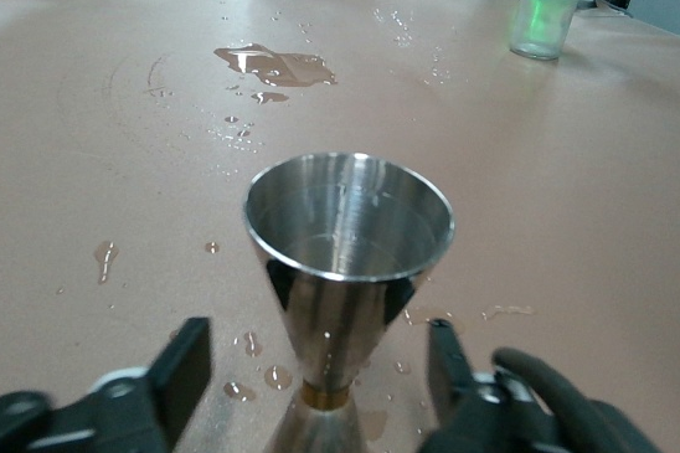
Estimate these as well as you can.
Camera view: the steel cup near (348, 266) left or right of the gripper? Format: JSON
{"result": "right"}
